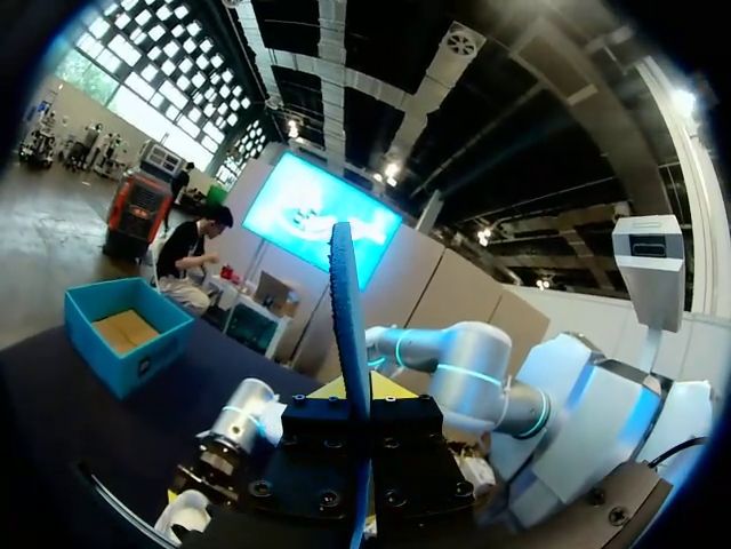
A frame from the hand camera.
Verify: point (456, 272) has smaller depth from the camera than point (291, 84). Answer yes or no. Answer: Yes.
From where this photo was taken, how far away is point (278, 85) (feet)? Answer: 16.7 feet.
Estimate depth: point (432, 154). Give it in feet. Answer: 18.0 feet.
